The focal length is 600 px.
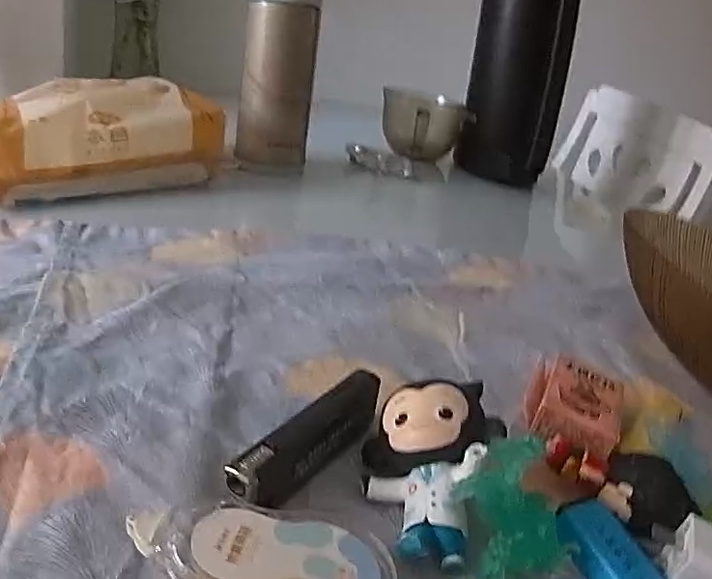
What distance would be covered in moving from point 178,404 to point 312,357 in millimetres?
73

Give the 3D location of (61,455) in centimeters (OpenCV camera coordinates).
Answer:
(-10.3, 5.6, 18.4)

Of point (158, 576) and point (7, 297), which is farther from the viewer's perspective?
point (7, 297)

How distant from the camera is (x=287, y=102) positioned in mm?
536

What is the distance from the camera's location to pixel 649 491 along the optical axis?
0.203m

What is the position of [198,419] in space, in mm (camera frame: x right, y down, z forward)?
(-60, 49, 218)

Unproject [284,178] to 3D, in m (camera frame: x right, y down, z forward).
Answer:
(-0.062, -0.104, 0.543)

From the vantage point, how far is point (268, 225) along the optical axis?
421mm

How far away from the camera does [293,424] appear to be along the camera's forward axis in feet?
0.642

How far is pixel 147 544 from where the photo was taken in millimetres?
160

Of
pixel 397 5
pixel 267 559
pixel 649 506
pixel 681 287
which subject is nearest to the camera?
pixel 267 559

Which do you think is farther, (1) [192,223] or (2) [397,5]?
(2) [397,5]

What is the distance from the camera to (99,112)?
0.420 metres

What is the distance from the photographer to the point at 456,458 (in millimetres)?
189

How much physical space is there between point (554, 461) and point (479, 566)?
6.7 centimetres

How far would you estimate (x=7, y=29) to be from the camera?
72.8 centimetres

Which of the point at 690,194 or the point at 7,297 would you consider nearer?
the point at 7,297

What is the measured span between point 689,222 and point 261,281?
379 millimetres

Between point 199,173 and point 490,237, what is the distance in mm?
247

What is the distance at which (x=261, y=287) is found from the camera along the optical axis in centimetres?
32.6

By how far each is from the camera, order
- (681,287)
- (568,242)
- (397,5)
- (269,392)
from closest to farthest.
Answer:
(269,392) < (681,287) < (568,242) < (397,5)

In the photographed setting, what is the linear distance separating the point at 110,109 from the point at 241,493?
364 millimetres

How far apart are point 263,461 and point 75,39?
880 mm
